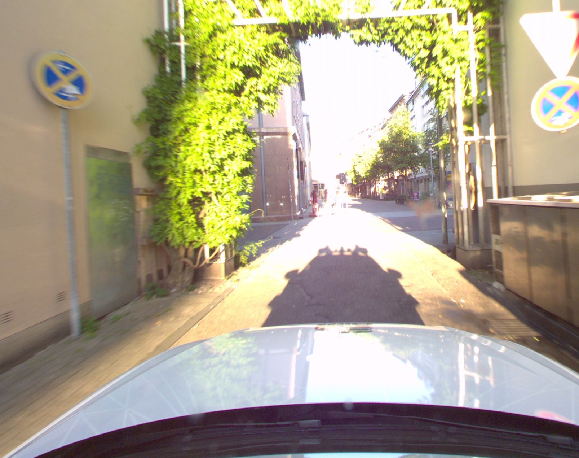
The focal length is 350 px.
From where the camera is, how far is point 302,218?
21.1 metres

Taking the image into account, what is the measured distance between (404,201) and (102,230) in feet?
125

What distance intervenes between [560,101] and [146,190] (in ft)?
19.5

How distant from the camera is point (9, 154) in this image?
12.0 ft

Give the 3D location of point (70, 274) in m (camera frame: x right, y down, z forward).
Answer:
(-2.43, 0.48, 4.48)

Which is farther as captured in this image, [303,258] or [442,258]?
[303,258]

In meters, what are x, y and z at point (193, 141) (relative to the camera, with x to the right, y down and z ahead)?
(-1.61, -1.52, 6.21)

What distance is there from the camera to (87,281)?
15.6 feet

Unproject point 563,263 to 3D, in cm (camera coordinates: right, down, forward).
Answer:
(278, 36, 324)

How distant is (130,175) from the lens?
6141mm

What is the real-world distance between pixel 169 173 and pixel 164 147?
0.46 m

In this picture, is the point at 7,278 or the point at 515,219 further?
the point at 515,219

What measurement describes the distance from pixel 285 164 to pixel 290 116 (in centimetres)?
284

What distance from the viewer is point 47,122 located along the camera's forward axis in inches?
162

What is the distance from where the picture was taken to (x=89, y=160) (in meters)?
4.77

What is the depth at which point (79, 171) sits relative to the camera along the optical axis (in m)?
4.59

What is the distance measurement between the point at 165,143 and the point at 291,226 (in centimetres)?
1147

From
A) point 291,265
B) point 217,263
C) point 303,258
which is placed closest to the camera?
point 217,263

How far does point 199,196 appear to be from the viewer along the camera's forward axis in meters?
6.48

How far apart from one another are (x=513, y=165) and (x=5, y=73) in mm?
6950

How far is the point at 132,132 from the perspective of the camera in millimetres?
5672

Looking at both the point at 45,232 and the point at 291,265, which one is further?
the point at 291,265

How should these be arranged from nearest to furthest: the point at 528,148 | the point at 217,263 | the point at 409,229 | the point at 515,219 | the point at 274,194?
the point at 515,219
the point at 528,148
the point at 217,263
the point at 409,229
the point at 274,194
